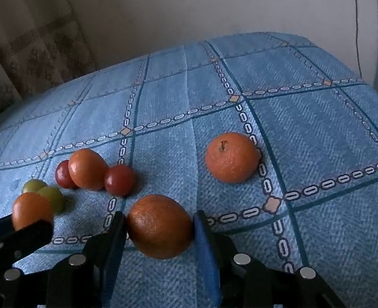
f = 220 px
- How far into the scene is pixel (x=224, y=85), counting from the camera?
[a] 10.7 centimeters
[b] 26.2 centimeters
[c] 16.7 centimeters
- [b] 26.2 centimeters
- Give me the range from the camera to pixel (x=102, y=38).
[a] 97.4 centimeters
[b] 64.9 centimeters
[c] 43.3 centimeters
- [a] 97.4 centimeters
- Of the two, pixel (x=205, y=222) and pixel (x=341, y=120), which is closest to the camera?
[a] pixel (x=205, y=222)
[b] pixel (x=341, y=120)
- [a] pixel (x=205, y=222)
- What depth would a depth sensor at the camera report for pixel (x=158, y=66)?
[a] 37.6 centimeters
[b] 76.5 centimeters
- [a] 37.6 centimeters
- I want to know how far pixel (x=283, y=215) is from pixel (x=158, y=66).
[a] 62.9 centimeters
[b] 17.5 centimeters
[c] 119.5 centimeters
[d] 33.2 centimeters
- [d] 33.2 centimeters
